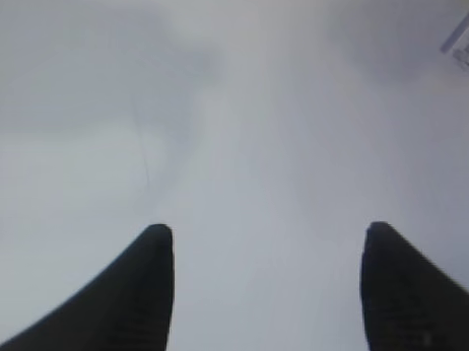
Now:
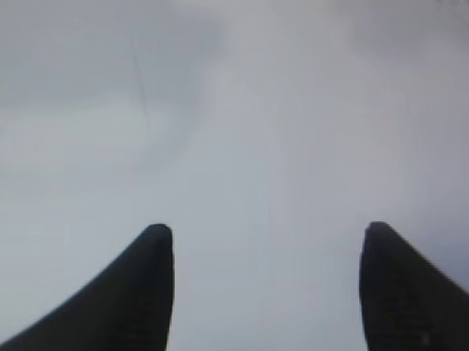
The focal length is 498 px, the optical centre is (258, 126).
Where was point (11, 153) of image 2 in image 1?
[14, 205]
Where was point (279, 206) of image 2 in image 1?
[276, 255]
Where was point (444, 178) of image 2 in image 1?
[437, 226]
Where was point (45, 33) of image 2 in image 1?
[50, 89]
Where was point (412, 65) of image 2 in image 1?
[403, 117]
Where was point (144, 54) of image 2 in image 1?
[145, 108]
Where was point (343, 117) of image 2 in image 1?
[337, 167]
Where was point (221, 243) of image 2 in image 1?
[219, 293]
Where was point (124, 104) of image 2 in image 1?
[125, 156]
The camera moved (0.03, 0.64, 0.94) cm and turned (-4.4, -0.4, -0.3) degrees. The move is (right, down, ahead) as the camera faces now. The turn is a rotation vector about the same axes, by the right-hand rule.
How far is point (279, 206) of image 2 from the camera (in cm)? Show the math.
Match in image 1: (276, 255)
Lens distortion: small
Without the rotation = (276, 255) rotated by (4.4, 0.4, 0.3) degrees = (279, 215)
Parallax in y = 215 - 206 = 9 px, too small to triangulate
Depth by eye ~ 27.6 cm
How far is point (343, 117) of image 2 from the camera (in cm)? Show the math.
Match in image 1: (337, 167)
Lens distortion: small
Without the rotation = (337, 167) rotated by (4.4, 0.4, 0.3) degrees = (340, 129)
Parallax in y = 129 - 117 = 12 px
Pixels from centre = 129 - 126 = 3 px
Depth = (focal length * move down - pixels from centre * move ahead) / parallax = (498 * 0.64 - 3 * 0.94) / 12 = (318.72 - 2.82) / 12 = 315.9 / 12 = 26.3 cm
